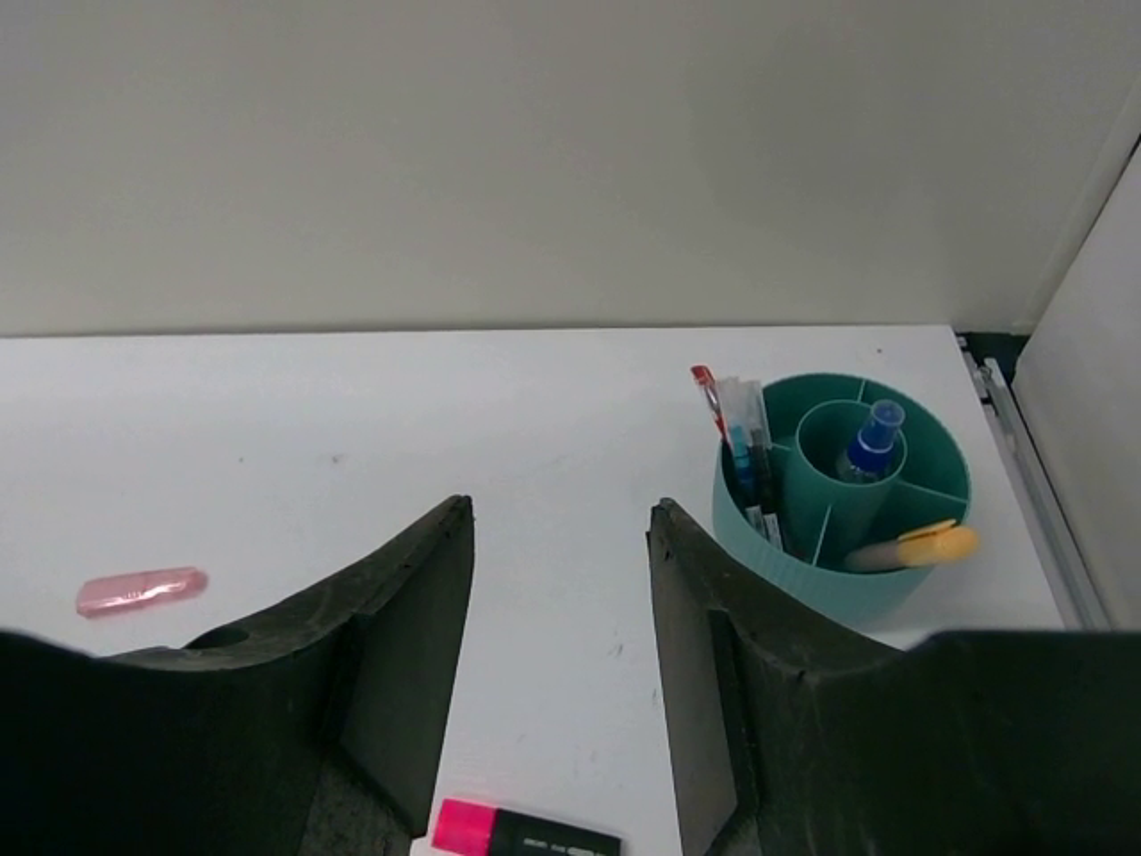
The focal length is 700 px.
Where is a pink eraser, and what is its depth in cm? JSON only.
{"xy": [104, 596], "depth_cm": 50.0}
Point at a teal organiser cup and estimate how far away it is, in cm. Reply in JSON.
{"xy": [829, 516], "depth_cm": 41.4}
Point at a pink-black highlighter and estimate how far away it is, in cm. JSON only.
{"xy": [469, 830], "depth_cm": 38.9}
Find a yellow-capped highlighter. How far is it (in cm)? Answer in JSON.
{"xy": [940, 543], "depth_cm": 35.3}
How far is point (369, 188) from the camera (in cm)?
53.1
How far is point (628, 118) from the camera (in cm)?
47.5
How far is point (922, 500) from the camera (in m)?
0.415
